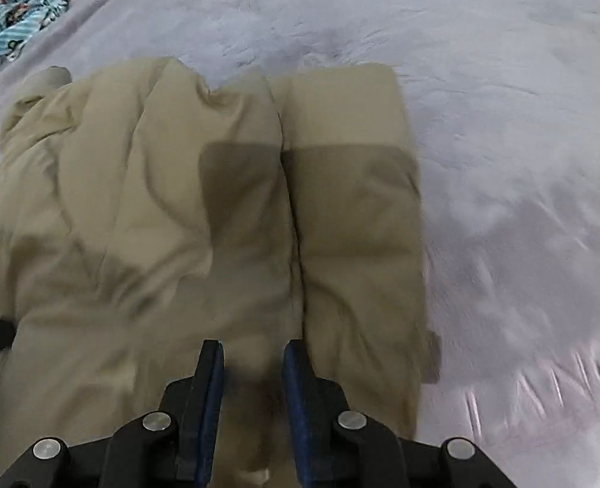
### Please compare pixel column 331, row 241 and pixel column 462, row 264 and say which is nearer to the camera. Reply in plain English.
Pixel column 331, row 241, I think.

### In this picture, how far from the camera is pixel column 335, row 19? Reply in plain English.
About 10.6 in from the camera.

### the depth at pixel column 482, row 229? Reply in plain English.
I'd say 7.4 in.

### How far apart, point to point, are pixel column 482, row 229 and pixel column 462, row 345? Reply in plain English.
About 2.5 in, straight-line.

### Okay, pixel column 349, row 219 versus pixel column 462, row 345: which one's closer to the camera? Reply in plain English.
Pixel column 349, row 219 is in front.

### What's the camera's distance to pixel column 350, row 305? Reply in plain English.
It's about 5.3 in away.

